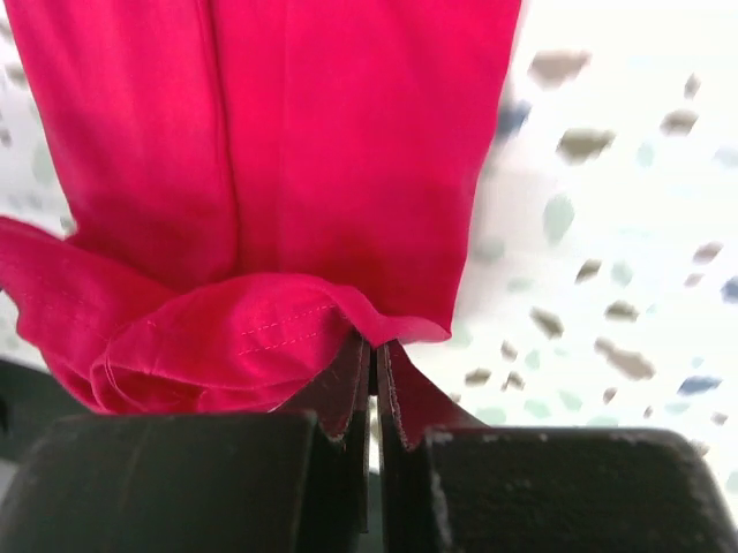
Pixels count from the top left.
How far into the scene is the surface at column 190, row 240, counting from the camera? Measure in m. Tell me briefly.
Depth: 0.227 m.
How far away does the surface at column 524, row 297 sit from the point where this was shot? Measure in m. Tell me briefly.
Its depth is about 0.208 m.
Is the camera more than 0.021 m away from the surface at column 531, row 463?
Yes.
Is the surface at column 547, row 417 or the surface at column 367, row 305 the nearer one? Tell me briefly.
The surface at column 367, row 305 is closer.
How far away from the viewer does the surface at column 293, row 349 sit? Measure in m. Tell me briefly.
Close to 0.144 m.
